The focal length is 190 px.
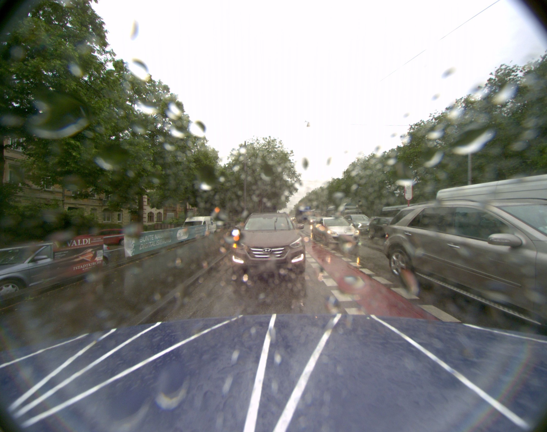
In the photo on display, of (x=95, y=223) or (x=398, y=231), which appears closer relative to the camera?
(x=398, y=231)

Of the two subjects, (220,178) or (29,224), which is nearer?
(29,224)

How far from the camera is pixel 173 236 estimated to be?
8811 mm

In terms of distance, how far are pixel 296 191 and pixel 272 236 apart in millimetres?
44519

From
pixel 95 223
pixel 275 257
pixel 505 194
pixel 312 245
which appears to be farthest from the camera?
pixel 95 223

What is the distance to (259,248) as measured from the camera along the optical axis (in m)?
4.35

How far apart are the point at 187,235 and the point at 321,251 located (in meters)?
7.03

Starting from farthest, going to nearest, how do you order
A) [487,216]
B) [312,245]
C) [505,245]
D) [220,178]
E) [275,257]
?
[220,178]
[312,245]
[275,257]
[487,216]
[505,245]

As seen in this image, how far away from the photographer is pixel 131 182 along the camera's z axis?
12895 millimetres

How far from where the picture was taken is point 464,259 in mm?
2912

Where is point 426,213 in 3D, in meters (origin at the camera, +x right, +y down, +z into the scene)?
(3.11, -0.09, 3.92)

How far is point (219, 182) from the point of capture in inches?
1264

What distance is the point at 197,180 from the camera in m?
28.5

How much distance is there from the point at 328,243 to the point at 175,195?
54.3 ft

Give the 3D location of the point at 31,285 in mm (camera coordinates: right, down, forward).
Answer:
(-6474, 1791, 5128)

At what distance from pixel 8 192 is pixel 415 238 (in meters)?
15.7

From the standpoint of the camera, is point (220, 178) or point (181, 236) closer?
point (181, 236)

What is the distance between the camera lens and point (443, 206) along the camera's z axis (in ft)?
22.6

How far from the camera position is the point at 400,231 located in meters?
4.51

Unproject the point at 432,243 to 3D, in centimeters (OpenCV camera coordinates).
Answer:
(290, 47, 353)

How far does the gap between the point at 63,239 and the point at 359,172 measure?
67.5 meters

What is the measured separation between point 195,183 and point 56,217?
1511 centimetres

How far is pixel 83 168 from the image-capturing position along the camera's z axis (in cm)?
783
